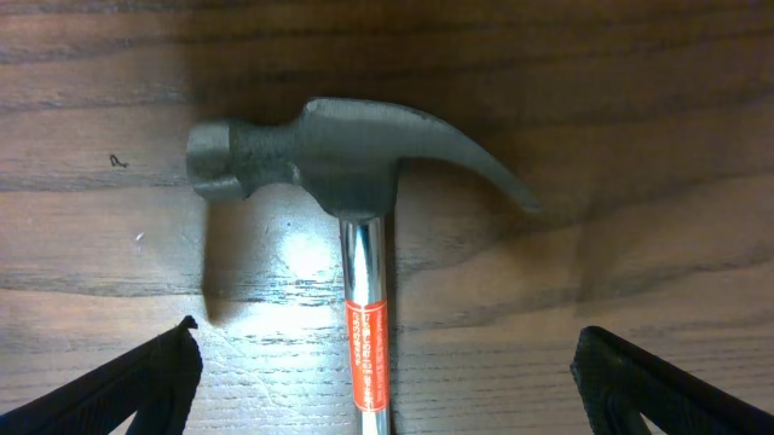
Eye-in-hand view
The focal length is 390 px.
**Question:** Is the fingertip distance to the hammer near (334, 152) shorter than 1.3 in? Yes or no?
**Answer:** no

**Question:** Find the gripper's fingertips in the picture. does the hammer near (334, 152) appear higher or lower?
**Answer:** higher

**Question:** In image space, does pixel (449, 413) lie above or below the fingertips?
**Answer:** below

